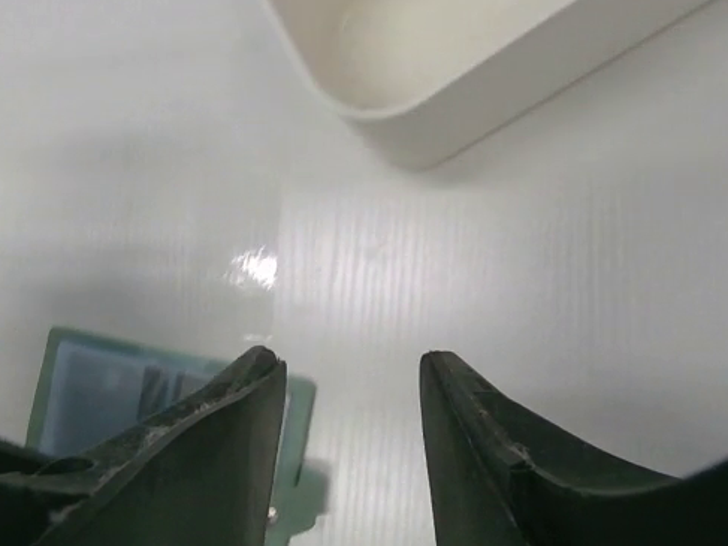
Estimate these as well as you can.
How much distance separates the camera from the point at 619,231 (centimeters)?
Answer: 26.1
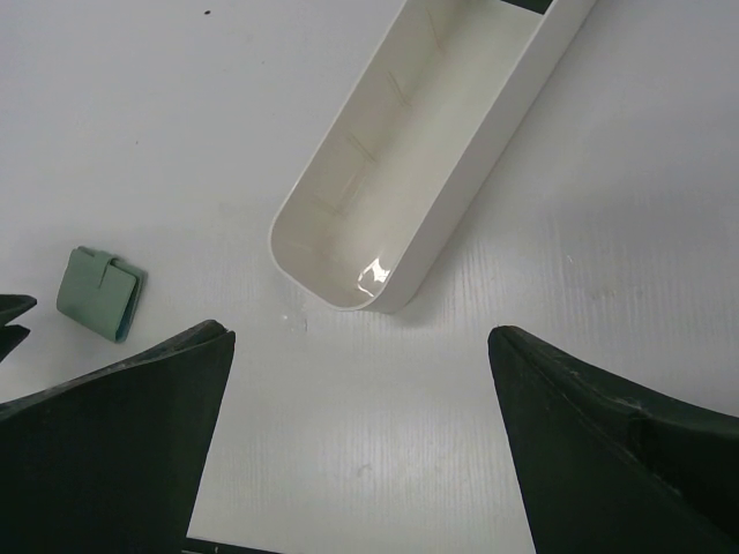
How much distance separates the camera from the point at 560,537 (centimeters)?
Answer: 9.5
